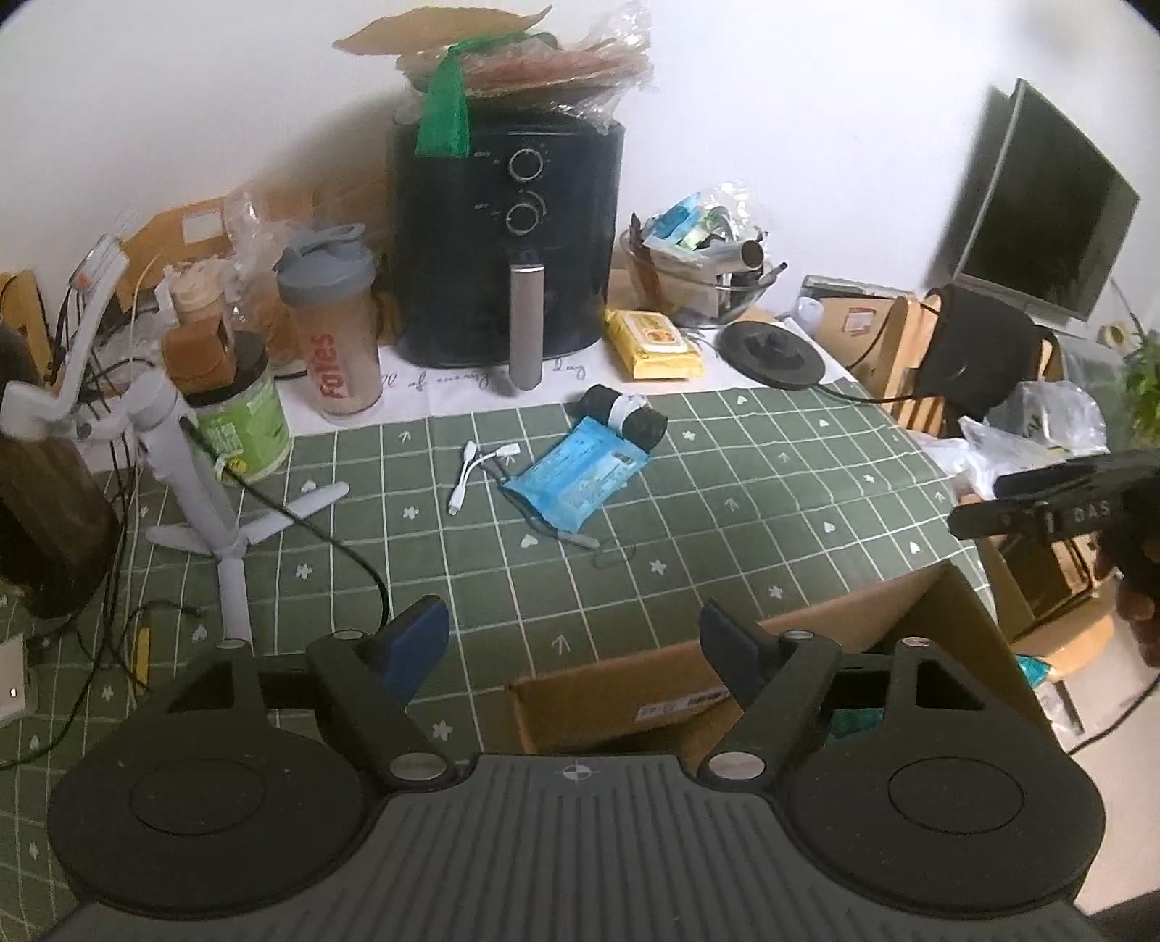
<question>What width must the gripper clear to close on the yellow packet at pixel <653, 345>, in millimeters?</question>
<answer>The width across the yellow packet at pixel <653, 345> works out to 102 mm.</answer>
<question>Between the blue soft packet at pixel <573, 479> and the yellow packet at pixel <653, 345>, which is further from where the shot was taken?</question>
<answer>Checking the yellow packet at pixel <653, 345> against the blue soft packet at pixel <573, 479>, the farther from the camera turns out to be the yellow packet.</answer>
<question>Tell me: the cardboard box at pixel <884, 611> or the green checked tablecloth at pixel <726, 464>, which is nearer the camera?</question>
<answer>For the cardboard box at pixel <884, 611> versus the green checked tablecloth at pixel <726, 464>, closer to the camera is the cardboard box.</answer>
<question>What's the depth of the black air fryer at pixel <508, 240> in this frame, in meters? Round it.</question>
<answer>The camera is separated from the black air fryer at pixel <508, 240> by 0.48 m.</answer>
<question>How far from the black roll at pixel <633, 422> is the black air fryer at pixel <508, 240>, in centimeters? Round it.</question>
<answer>A string stretched from the black air fryer at pixel <508, 240> to the black roll at pixel <633, 422> would measure 22 cm.</answer>
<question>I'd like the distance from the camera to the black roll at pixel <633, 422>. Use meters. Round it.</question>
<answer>The z-distance from the camera to the black roll at pixel <633, 422> is 0.52 m.</answer>
